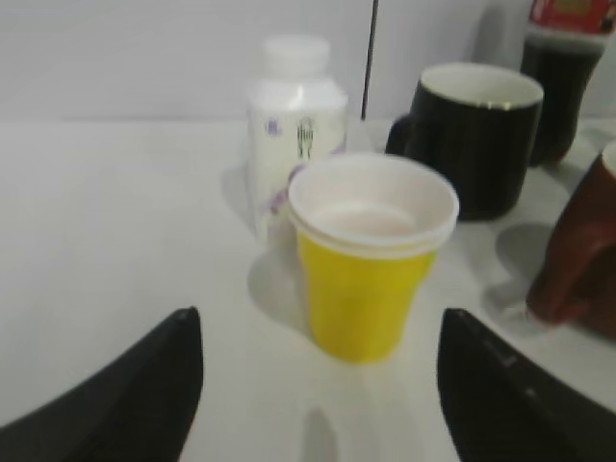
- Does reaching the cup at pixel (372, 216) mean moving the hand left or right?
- Right
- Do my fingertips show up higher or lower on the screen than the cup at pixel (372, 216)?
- Lower
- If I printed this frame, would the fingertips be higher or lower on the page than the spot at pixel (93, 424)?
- Higher
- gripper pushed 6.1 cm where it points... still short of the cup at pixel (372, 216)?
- Yes
